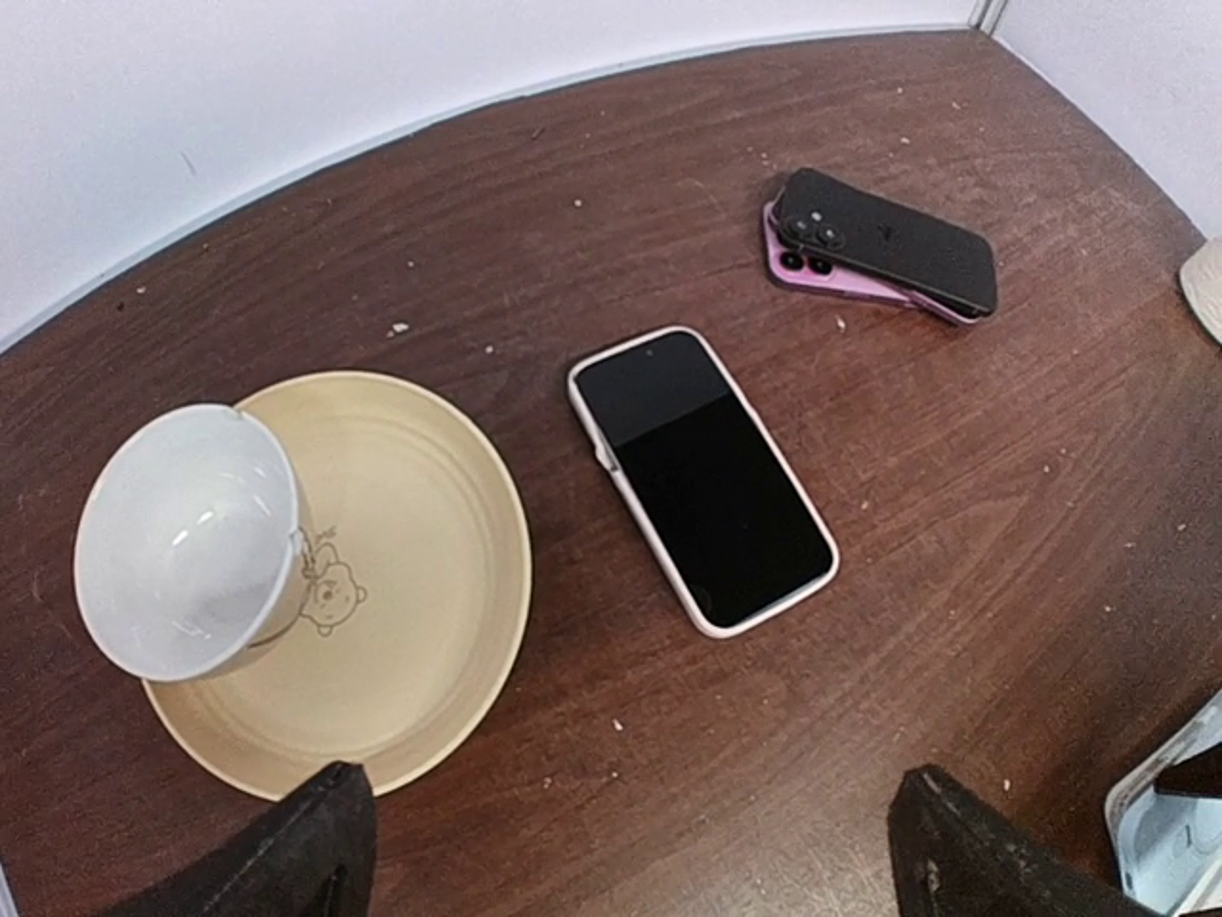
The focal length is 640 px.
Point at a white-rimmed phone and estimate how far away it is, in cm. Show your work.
Position in the image: (736, 533)
Endpoints: (624, 342), (780, 610)
Apparent span = sqrt((780 - 624)^2 + (610 - 342)^2) = 310 px
Real span: about 15.2 cm
Depth = focal length * real span / apparent span = 640 * 15.2 / 310 = 31.4 cm
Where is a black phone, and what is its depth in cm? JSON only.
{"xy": [850, 228], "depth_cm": 35.8}
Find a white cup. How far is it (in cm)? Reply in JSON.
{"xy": [188, 572], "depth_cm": 24.9}
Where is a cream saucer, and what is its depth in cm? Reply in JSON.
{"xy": [392, 663], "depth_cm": 26.2}
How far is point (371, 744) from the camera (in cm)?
24.5
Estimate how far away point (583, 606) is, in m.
0.282
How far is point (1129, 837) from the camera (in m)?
0.212
